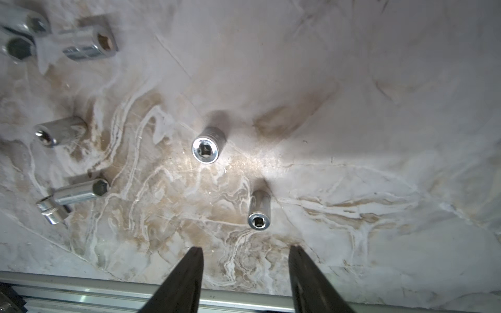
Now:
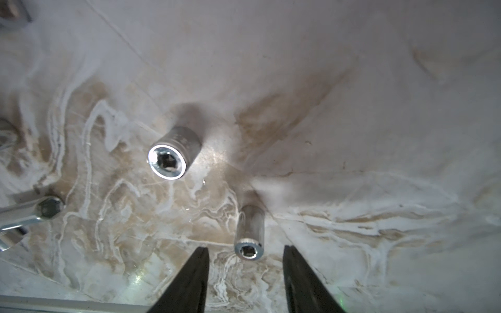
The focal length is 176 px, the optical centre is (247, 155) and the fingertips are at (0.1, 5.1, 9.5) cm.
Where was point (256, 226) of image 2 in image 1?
[264, 207]
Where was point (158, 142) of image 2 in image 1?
[200, 136]
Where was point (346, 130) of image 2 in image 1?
[332, 134]
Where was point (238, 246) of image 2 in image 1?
[251, 218]
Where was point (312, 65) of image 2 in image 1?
[308, 88]
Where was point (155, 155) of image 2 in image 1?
[198, 145]
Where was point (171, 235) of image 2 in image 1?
[193, 216]
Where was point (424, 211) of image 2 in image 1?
[393, 198]
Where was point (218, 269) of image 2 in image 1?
[229, 248]
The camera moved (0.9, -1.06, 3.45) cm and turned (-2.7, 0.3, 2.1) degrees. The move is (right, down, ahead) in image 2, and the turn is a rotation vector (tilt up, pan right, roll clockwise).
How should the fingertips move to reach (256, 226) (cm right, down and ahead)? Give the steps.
Same point in image 1: (264, 207)
Lens distortion: small
Without the rotation = (264, 207) rotated by (2.7, -0.3, -2.1) degrees = (265, 197)
Shift in y = 197 - 226 = -29 px
Pixels from centre = 197 - 155 = 42 px
Depth = (focal length · move down - pixels from centre · move ahead) / shift = (176 · (-1.06) - 42 · 3.45) / (-29) = (-186.56 - 144.9) / (-29) = -331.46 / (-29) = 11.4 cm
Right of the camera ≈ 0.6 cm
Down from the camera ≈ 4.3 cm
From the fingertips = (right, down, depth) - fingertips = (0.6, 4.3, 11.4) - (0.1, 5.1, 9.5) = (0.5, -0.8, 1.9) cm
Between the fingers? no
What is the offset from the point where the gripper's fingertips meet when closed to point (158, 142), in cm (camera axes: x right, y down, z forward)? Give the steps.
Same point in image 1: (200, 136)
Lens distortion: small
Without the rotation = (200, 136) rotated by (2.7, -0.3, -2.1) degrees = (198, 129)
Shift in x = 198 - 158 = 40 px
Pixels from centre = 198 - 247 = -49 px
Depth = (focal length · move right - pixels from centre · move ahead) / shift = (176 · 0.9 - (-49) · 3.45) / 40 = (158.4 - (-169.05)) / 40 = 327.45 / 40 = 8.2 cm
Right of the camera = (x - centre x) · depth / focal length = (158 - 247) · 8.2 / 176 = -4.1 cm
Down from the camera = (y - centre y) · depth / focal length = (142 - 155) · 8.2 / 176 = -0.6 cm
From the fingertips = (right, down, depth) - fingertips = (-4.1, -0.6, 8.2) - (0.1, 5.1, 9.5) = (-4.2, -5.7, -1.3) cm
Between the fingers? no
